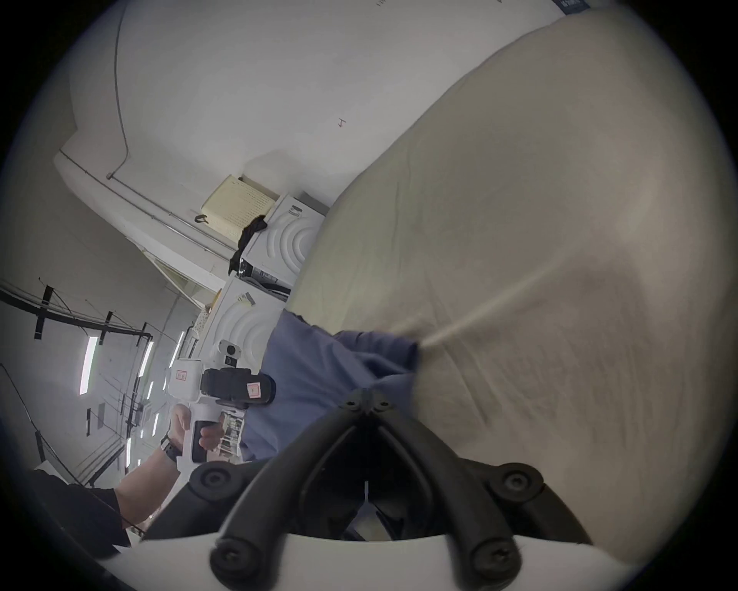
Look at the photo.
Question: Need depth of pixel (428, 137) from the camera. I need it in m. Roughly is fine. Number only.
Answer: 0.40

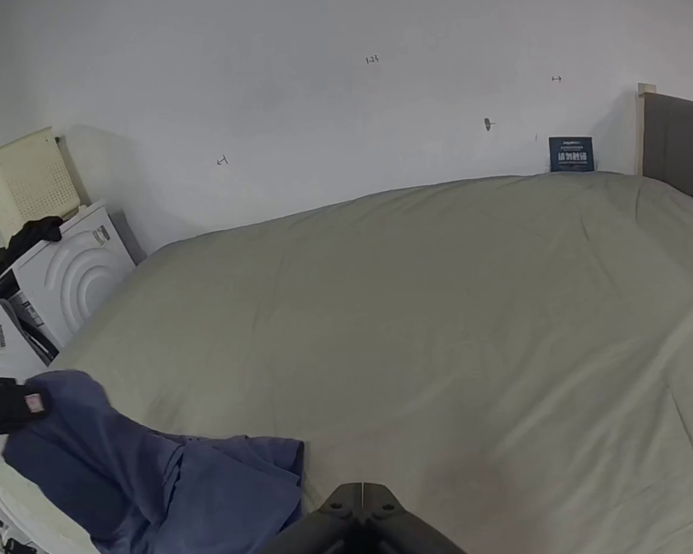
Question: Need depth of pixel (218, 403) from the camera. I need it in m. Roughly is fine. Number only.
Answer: 0.45

